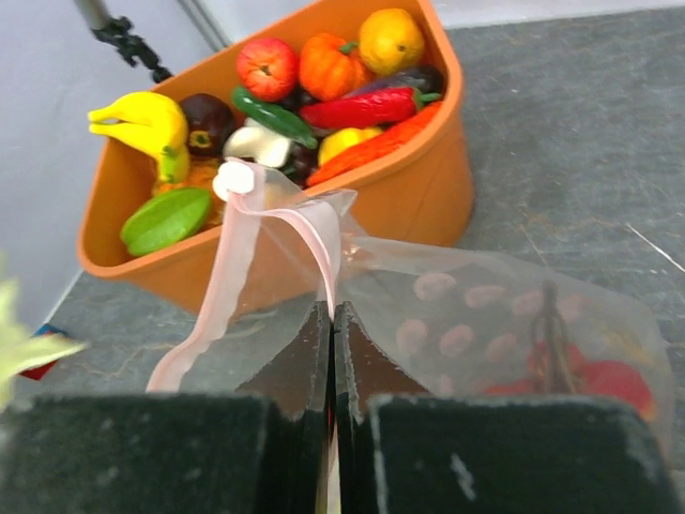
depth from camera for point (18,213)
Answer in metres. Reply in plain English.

The estimated depth of point (18,213) from the camera is 0.702 metres.

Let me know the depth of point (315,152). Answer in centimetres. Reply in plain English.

The camera is separated from point (315,152) by 50.8 centimetres.

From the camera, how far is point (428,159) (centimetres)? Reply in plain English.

The range from the camera to point (428,159) is 34.6 centimetres.

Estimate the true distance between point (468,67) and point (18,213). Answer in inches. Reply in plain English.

Measured point to point, point (468,67) and point (18,213) are 27.2 inches apart.

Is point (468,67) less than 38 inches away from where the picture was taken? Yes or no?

yes

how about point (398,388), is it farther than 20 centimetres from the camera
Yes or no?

no

